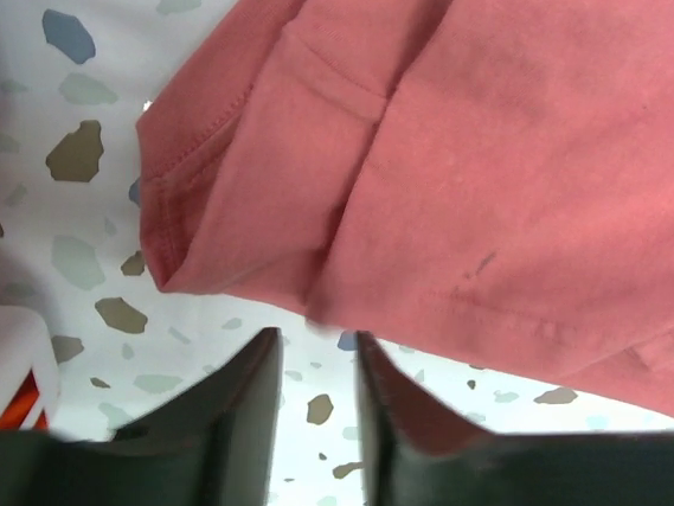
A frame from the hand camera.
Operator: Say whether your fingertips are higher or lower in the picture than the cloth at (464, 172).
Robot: lower
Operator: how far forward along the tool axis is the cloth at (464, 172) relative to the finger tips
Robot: 0.051 m
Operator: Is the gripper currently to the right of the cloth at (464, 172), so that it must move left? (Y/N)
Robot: N
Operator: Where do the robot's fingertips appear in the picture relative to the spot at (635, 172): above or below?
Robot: below
